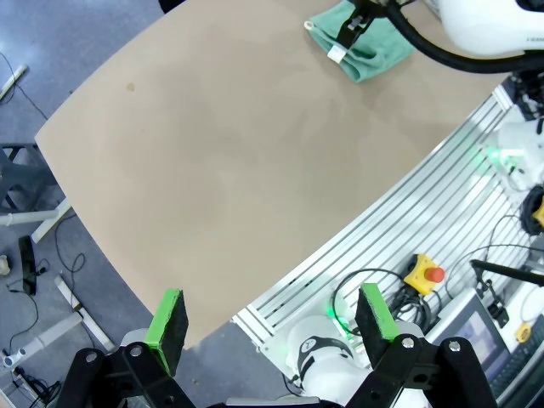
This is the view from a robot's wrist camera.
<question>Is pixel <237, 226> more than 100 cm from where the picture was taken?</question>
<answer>no</answer>
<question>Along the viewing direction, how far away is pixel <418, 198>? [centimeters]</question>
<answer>It's roughly 73.1 cm from the lens.</answer>
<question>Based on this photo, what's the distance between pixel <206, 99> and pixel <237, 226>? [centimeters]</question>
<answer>About 25.4 cm.</answer>
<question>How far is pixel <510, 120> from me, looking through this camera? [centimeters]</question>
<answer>Its depth is about 71.9 cm.</answer>
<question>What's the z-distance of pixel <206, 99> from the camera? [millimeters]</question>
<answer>Looks like 568 mm.</answer>
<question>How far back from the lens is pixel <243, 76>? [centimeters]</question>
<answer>The depth is 56.8 cm.</answer>
